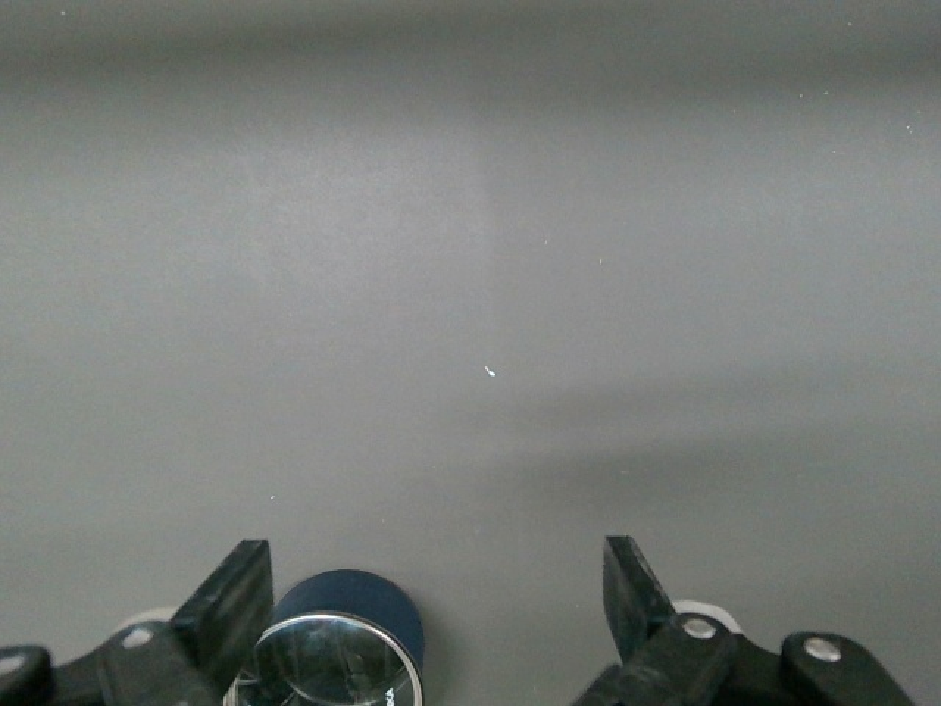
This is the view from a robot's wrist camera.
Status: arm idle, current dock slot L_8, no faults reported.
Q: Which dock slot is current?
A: The current dock slot is L_8.
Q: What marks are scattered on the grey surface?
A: Specks
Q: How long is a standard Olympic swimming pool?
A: 50 metres
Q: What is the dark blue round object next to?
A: It is next to the left gripper finger.
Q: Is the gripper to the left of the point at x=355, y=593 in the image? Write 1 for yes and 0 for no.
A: 0
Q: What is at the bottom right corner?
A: It is a black gripper finger with metal screws.
